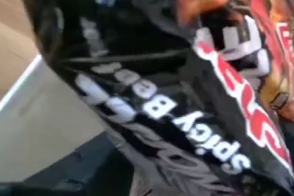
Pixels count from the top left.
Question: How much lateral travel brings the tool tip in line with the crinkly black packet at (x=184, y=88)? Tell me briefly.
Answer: It comes to 1.0 cm to the left.

